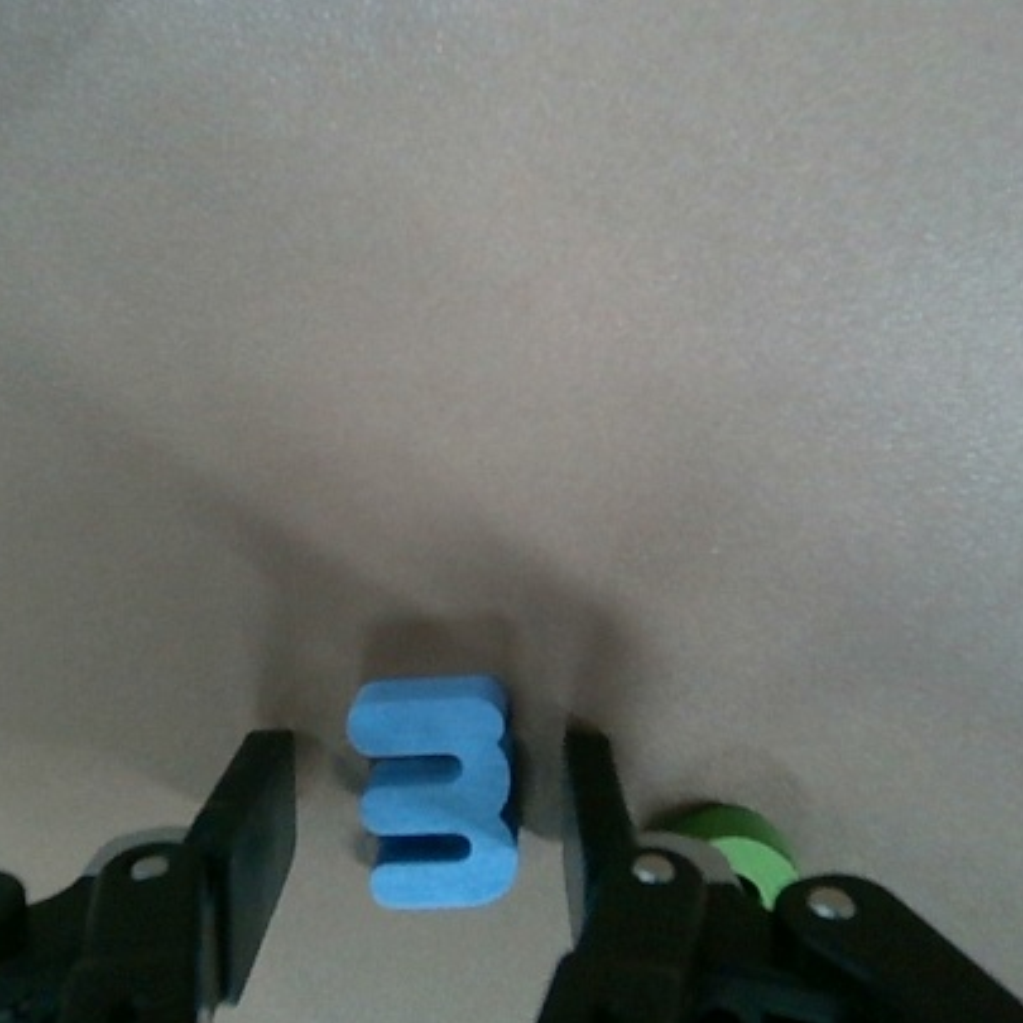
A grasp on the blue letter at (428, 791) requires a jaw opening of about 24 millimeters.
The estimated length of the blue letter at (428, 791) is 37 millimeters.
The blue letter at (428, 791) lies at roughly 148 millimeters from the camera.
